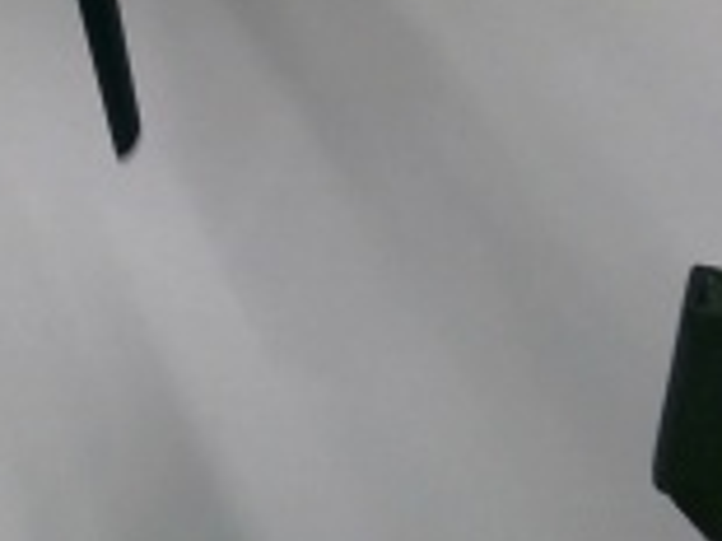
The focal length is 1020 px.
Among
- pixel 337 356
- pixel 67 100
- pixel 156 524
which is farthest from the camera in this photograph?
pixel 67 100

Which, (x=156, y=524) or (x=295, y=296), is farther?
(x=295, y=296)

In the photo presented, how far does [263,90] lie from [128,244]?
0.05 metres

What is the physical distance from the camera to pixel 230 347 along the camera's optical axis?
0.19 metres

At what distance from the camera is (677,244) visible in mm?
214

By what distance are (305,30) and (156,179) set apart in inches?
2.14

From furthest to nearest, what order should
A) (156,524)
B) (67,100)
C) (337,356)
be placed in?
1. (67,100)
2. (337,356)
3. (156,524)

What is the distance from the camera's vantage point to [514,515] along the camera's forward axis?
0.597 feet

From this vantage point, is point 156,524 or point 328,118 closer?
point 156,524

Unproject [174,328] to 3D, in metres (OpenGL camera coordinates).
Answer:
(-0.036, -0.011, -0.194)

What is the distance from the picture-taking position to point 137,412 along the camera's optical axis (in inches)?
7.26

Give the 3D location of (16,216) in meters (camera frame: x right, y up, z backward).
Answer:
(-0.072, 0.011, -0.205)

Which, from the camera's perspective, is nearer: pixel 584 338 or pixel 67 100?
pixel 584 338

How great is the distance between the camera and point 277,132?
222 millimetres

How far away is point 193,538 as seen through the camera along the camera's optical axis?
173mm

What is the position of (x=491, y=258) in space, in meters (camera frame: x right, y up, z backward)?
(0.024, 0.002, -0.209)

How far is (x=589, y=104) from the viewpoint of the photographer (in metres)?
0.23

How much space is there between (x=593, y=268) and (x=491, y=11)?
72 millimetres

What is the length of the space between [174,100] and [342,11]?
4.7cm

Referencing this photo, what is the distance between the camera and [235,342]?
0.19 m

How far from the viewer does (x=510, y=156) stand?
0.22 meters

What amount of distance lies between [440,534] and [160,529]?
47 mm

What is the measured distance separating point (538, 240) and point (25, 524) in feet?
0.37
